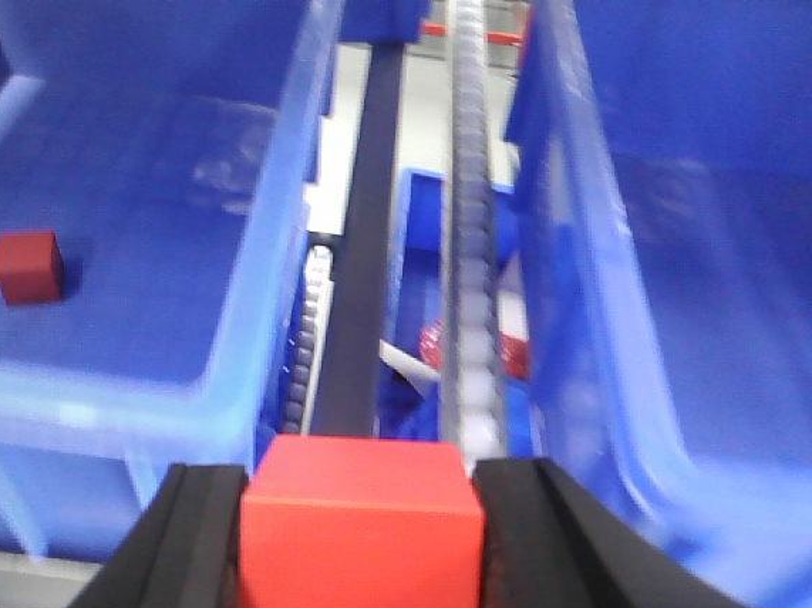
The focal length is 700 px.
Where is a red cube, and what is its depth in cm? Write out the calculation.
Position in the image: (26, 259)
Endpoints: (25, 230), (30, 302)
Size in pixels = sqrt((30 - 25)^2 + (302 - 230)^2) = 72 px
True size: about 4.9 cm
Distance = focal length * true size / size in pixels = 700 * 4.9 / 72 = 47.6 cm
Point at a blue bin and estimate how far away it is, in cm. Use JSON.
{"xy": [661, 117], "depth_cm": 63.7}
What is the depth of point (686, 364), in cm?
50.7
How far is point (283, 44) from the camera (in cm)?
62.6
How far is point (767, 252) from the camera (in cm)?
59.5
